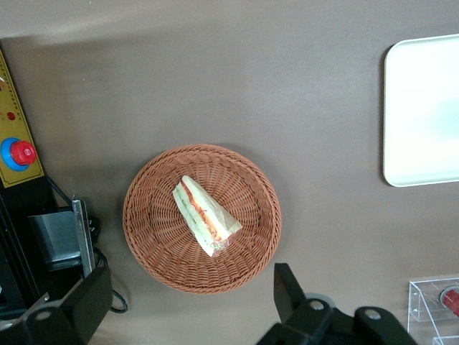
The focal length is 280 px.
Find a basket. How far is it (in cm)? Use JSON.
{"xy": [151, 245], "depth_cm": 55.1}
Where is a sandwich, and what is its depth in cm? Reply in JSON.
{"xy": [206, 216], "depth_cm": 46.0}
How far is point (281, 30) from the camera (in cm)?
49.1
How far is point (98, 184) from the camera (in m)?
0.55
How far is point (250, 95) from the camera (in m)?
0.52
